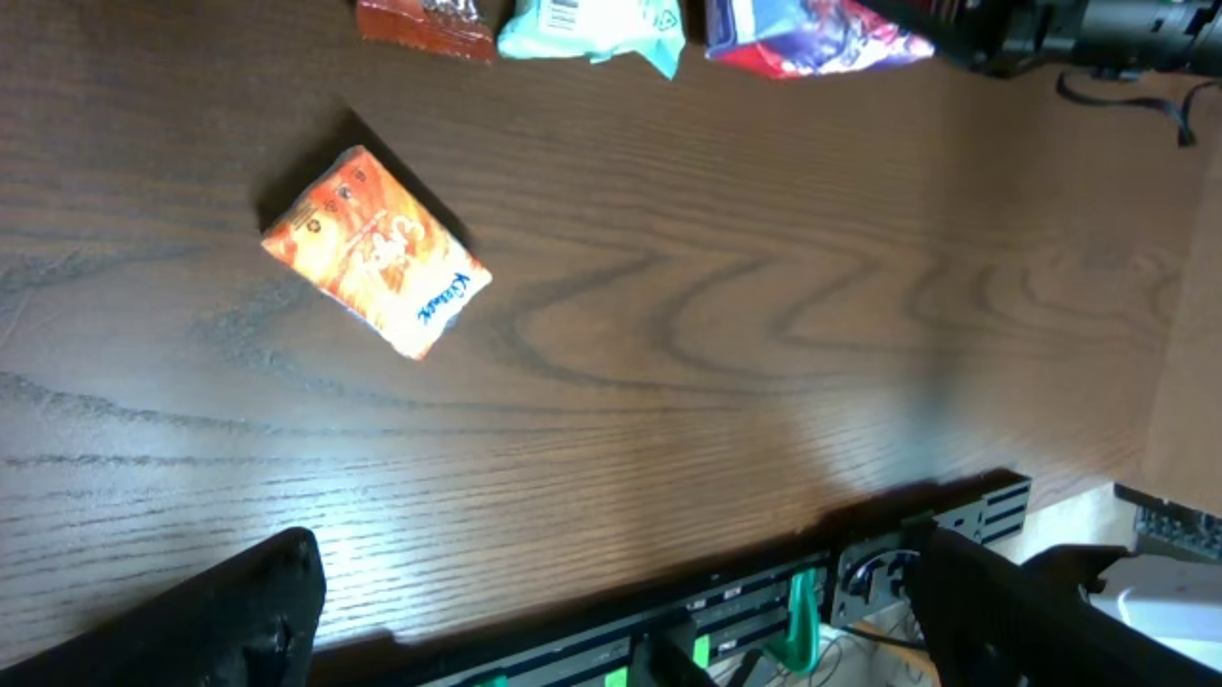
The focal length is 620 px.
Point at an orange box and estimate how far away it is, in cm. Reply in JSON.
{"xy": [375, 252], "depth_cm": 23.7}
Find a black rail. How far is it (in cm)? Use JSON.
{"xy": [736, 602], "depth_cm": 41.6}
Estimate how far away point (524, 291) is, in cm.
30.9
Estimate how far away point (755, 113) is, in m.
0.37
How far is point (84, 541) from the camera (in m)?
0.23
